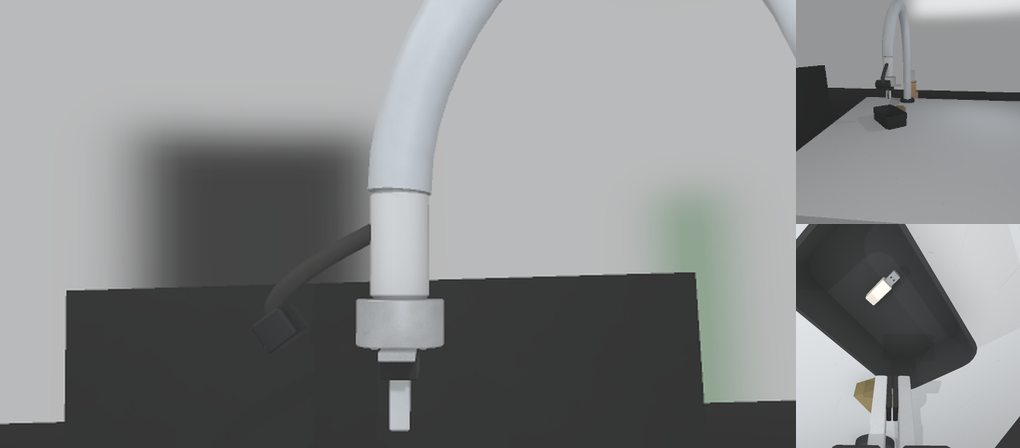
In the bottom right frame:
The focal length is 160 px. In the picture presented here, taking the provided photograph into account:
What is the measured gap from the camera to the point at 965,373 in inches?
9.60

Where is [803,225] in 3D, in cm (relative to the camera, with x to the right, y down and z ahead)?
(-8.7, -9.2, 12.6)

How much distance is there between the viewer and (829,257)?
13.9 centimetres

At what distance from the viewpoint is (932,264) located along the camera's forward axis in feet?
0.501

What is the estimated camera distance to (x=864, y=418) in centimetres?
30.4

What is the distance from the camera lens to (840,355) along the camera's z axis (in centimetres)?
21.0

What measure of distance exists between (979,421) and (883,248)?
13.62 inches

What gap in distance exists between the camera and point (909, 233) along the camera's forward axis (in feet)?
0.305

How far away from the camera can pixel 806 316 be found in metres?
0.118

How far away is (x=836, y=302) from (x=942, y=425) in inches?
12.20

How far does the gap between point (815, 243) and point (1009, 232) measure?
0.520 ft

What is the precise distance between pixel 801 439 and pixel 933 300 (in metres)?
0.423

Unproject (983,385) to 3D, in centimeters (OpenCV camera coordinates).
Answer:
(11.8, 7.9, 26.3)

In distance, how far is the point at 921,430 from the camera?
0.339 meters

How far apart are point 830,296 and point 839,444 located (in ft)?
1.213

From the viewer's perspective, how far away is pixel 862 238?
0.437 feet

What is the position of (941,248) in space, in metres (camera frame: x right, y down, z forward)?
(0.029, -0.078, 0.146)
